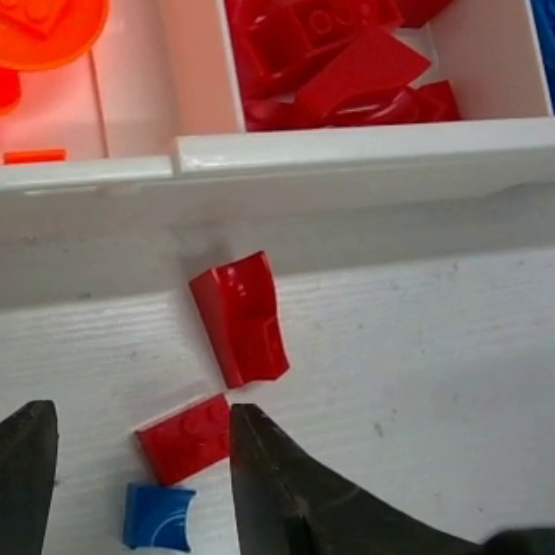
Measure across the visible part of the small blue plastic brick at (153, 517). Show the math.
Real size ≈ 1.5 cm
Edges: (126, 515), (185, 521)
Apparent size = √((185 − 126)² + (521 − 515)²) = 59 px
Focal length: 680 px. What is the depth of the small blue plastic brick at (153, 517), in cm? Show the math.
Distance from the camera = focal length × real size / apparent size = 680 × 1.5 / 59 = 17.3 cm
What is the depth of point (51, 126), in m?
0.18
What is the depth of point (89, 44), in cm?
16.6
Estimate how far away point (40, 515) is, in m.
0.14
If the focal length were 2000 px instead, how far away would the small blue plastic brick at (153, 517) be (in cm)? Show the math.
Distance from the camera = focal length × real size / apparent size = 2000 × 1.5 / 59 = 50.8 cm
